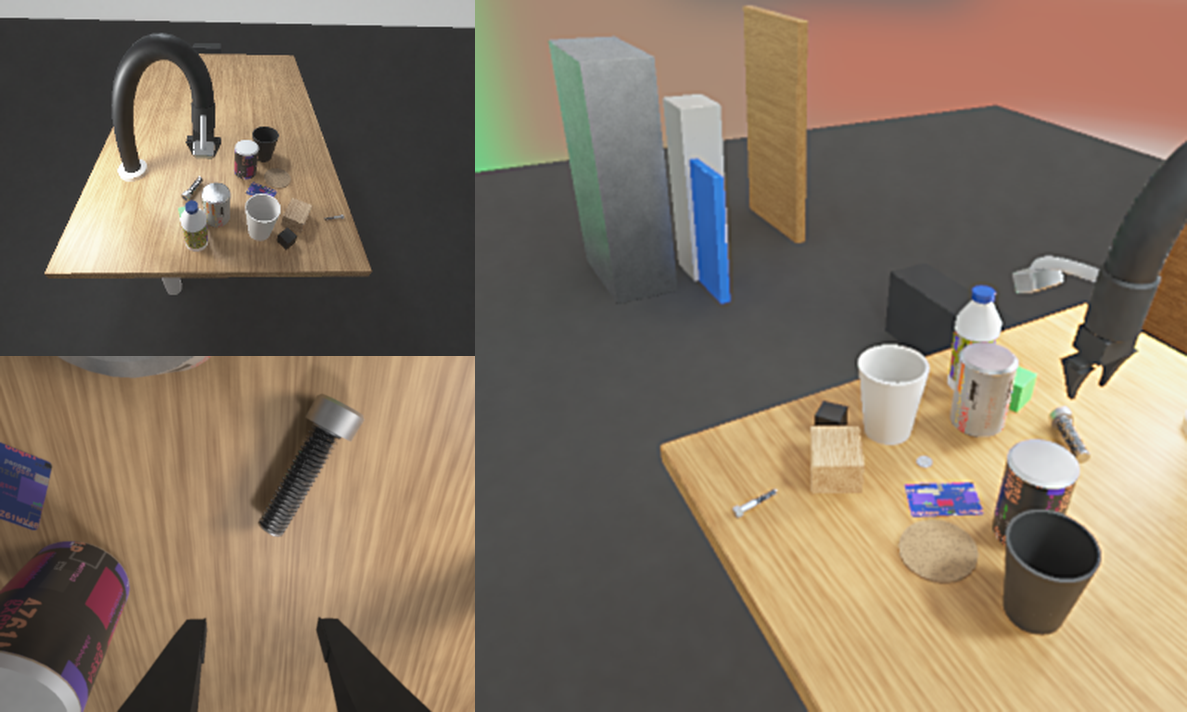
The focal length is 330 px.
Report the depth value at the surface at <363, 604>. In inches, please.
11.0 inches.

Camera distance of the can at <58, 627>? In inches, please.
6.7 inches.

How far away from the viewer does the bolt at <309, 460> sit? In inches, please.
7.8 inches.

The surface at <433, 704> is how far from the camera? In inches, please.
13.7 inches.

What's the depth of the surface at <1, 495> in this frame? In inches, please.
8.7 inches.

